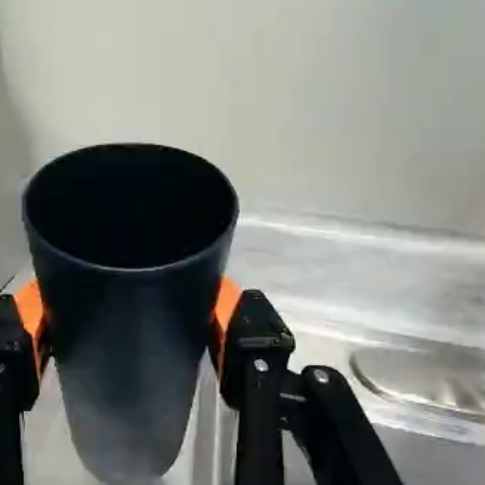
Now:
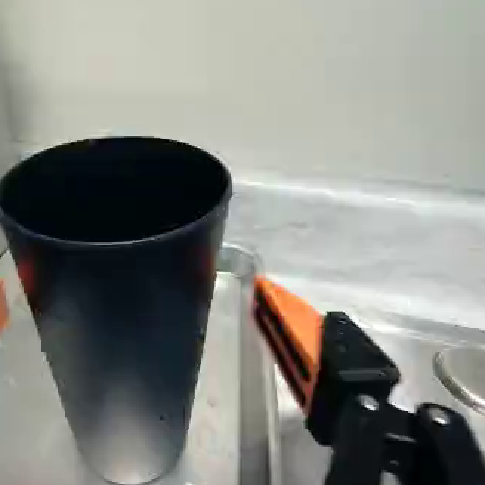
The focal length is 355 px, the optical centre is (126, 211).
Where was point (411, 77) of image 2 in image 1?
[337, 140]
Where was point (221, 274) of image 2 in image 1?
hidden
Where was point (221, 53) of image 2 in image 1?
[192, 115]
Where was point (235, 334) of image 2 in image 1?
hidden
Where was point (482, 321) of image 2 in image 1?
[396, 326]
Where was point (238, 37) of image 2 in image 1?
[205, 104]
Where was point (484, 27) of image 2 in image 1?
[389, 106]
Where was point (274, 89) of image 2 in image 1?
[234, 143]
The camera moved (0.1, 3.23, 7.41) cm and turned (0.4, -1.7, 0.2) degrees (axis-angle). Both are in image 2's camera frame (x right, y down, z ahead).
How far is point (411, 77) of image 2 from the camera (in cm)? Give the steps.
Match in image 1: (337, 140)
Lens distortion: small
Corrected for the turn = (337, 140) rotated by (-0.4, 1.7, -0.2) degrees = (351, 141)
Disparity in y = 141 - 77 = 64 px
Pixels from centre = 141 - 211 = -70 px
Depth = (focal length × move down - pixels from centre × move ahead) / disparity = (355 × 3.23 - (-70) × 7.41) / 64 = (1146.65 - (-518.7)) / 64 = 1665.35 / 64 = 26.0 cm
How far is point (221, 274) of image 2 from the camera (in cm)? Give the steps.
Match in image 1: hidden, so can't triangulate
Depth by eye ≈ 32.8 cm
